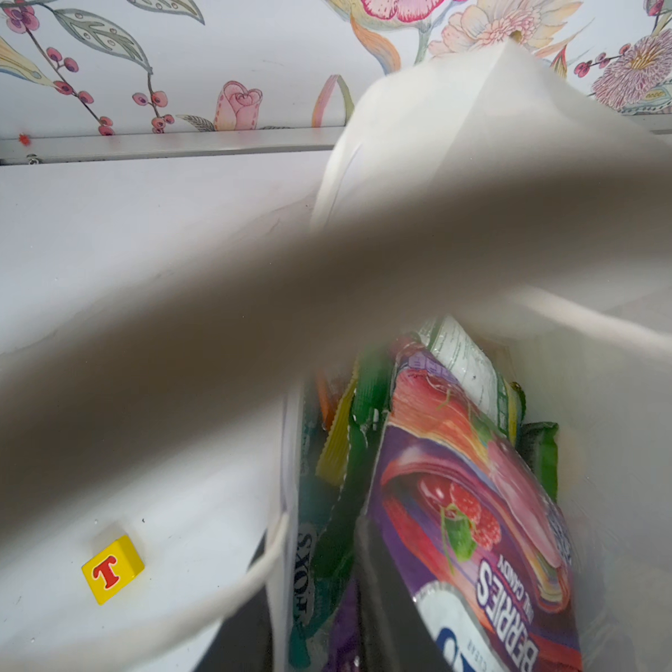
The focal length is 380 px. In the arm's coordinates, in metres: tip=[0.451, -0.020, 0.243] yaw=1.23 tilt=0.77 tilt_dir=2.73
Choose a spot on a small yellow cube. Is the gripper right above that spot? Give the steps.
Small yellow cube: pixel (110, 572)
Going straight down, the gripper lands at: (301, 480)
Offset right in the picture ≈ -0.140 m
Offset up in the picture ≈ -0.056 m
Picture right, in the arm's axes = (cos(yaw), sin(yaw)) = (cos(1.23), sin(1.23)) = (0.334, 0.942)
Picture up, in the arm's axes = (-sin(yaw), cos(yaw)) = (-0.942, 0.334)
Move = offset right × picture right + offset up × picture up = -0.140 × (0.334, 0.942) + (-0.056) × (-0.942, 0.334) = (0.006, -0.151) m
Target = tip + move = (0.451, -0.020) + (0.006, -0.151) = (0.457, -0.171) m
Distance to move = √(0.006² + (-0.151)²) = 0.151 m
Lined up (within 0.02 m)? 0.151 ≥ 0.02, so no
